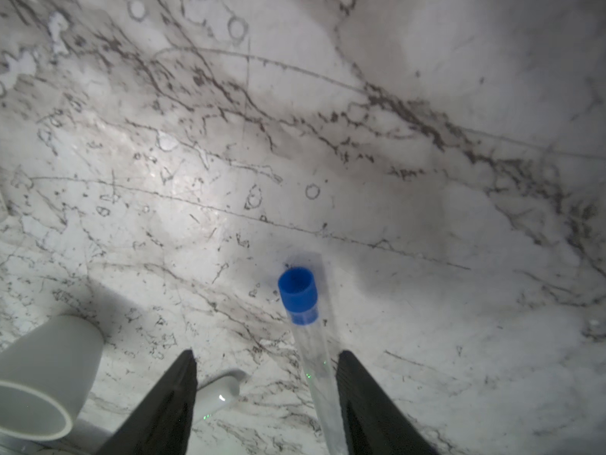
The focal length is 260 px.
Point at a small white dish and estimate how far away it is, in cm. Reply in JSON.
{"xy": [30, 376], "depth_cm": 10.2}
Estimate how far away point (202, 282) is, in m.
0.119
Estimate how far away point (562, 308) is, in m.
0.115
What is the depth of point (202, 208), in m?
0.102
